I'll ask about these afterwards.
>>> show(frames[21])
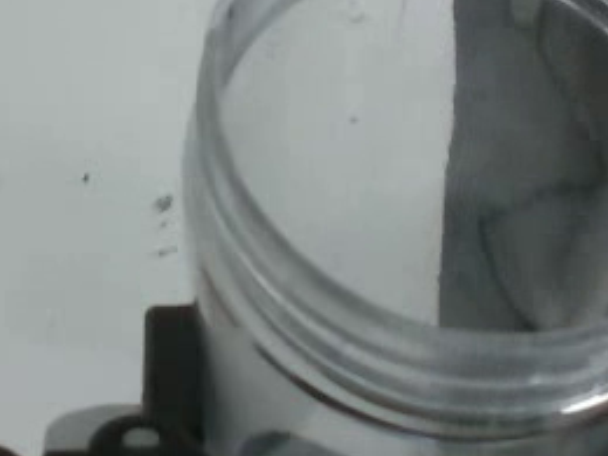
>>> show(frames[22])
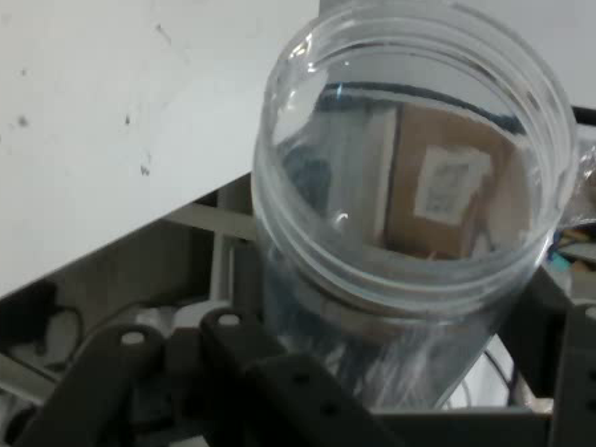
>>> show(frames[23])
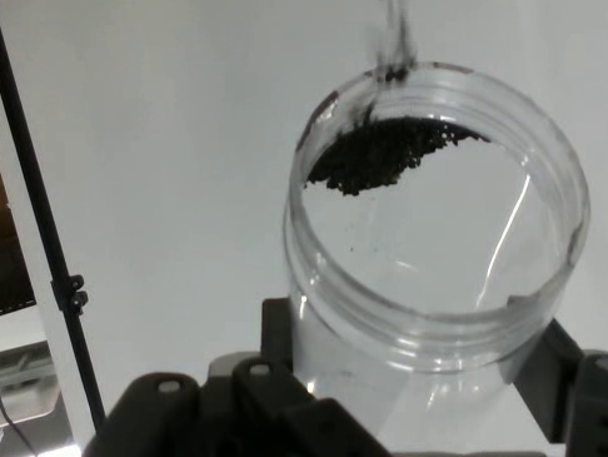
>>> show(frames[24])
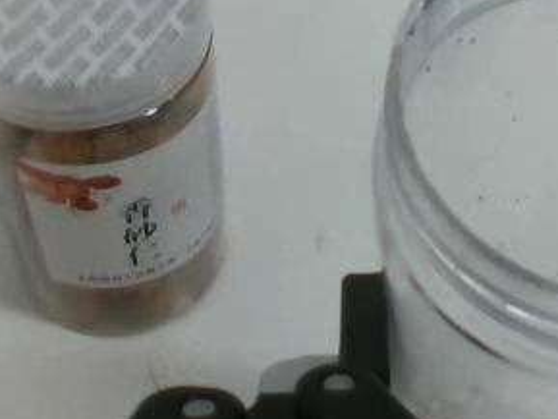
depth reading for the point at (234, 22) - 426 mm
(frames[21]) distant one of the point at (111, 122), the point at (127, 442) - the point at (111, 122)
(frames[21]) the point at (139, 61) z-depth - 535 mm
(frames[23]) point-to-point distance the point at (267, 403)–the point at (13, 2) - 935 mm
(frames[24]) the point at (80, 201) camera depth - 293 mm
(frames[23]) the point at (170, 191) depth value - 988 mm
